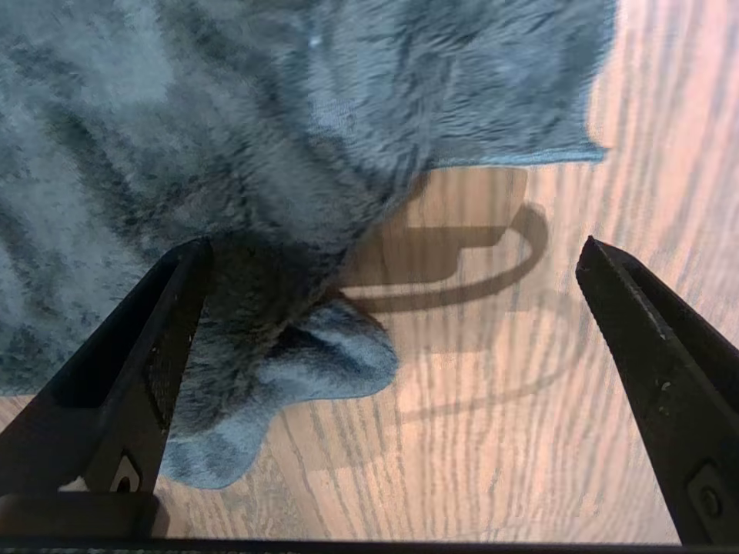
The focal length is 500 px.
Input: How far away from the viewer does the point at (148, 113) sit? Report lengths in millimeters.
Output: 119 millimeters.
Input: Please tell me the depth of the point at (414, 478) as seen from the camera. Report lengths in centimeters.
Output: 23.9 centimeters.
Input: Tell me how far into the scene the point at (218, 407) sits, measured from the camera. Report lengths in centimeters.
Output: 15.3 centimeters.
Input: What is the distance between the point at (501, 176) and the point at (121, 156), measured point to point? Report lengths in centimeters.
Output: 10.8 centimeters.
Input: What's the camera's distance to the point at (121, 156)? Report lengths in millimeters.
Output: 123 millimeters.
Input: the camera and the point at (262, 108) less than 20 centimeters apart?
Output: Yes.
